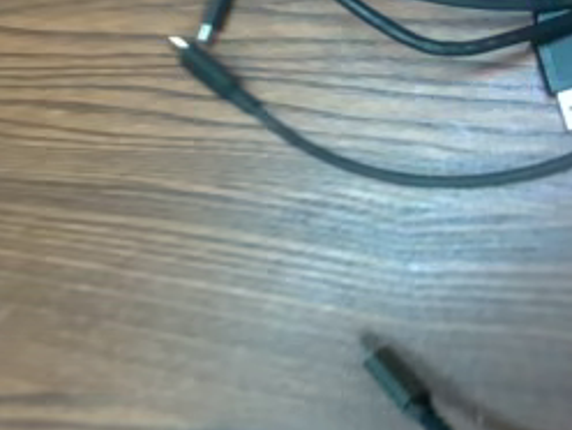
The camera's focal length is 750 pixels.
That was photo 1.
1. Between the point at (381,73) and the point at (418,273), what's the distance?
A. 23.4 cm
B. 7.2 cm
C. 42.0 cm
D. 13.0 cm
B
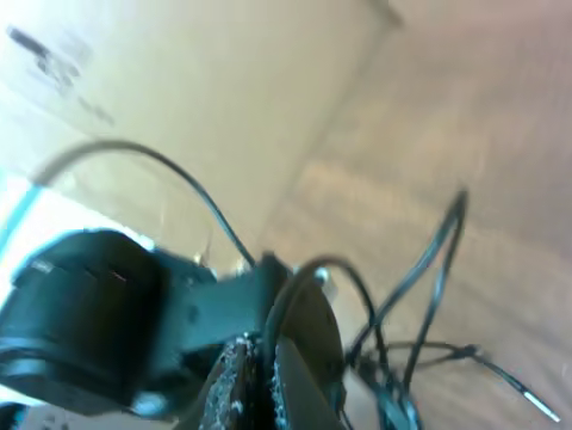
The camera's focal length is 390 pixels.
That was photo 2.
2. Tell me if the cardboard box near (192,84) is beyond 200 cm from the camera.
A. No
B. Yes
A
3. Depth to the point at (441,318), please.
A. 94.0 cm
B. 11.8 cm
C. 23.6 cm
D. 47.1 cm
D
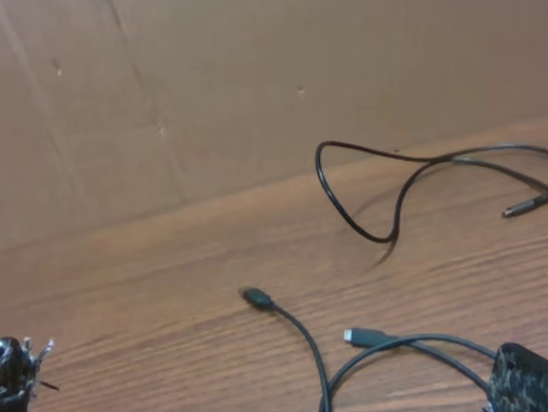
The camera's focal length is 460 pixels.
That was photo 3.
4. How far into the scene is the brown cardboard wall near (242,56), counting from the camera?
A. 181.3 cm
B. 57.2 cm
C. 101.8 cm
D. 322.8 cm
B
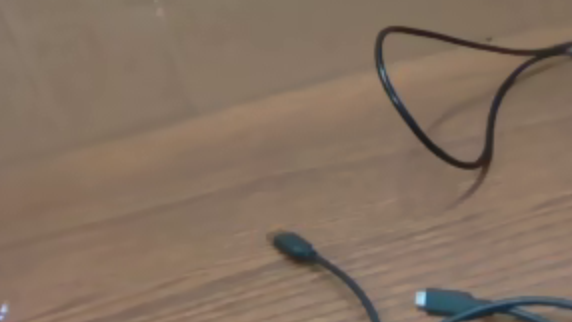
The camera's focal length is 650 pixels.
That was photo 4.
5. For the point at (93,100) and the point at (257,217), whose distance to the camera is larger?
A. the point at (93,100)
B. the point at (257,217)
A
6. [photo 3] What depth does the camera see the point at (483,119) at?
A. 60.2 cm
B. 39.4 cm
A
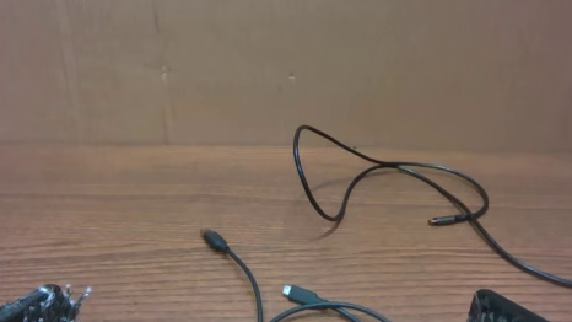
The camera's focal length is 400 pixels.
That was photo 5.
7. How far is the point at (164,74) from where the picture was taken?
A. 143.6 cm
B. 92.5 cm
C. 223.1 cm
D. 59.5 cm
D
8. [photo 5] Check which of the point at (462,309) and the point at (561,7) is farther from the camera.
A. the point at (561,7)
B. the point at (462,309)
A
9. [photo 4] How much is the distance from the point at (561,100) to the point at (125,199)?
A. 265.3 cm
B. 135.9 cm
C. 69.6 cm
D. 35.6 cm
D
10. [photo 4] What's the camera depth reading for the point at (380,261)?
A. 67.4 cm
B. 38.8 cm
B
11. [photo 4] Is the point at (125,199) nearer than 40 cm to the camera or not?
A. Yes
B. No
B
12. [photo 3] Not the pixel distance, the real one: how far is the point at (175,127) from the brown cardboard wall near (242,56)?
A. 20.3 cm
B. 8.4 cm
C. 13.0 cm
C
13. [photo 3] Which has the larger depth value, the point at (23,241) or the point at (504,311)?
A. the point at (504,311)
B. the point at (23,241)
B
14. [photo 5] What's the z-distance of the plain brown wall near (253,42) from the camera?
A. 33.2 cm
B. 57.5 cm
B
